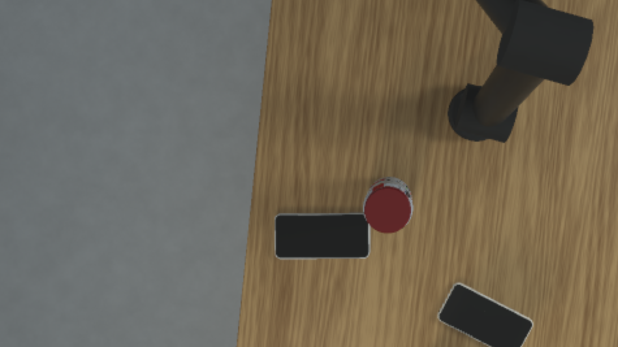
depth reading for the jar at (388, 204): 80.6 cm
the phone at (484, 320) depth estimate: 90.9 cm
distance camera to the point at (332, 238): 93.6 cm
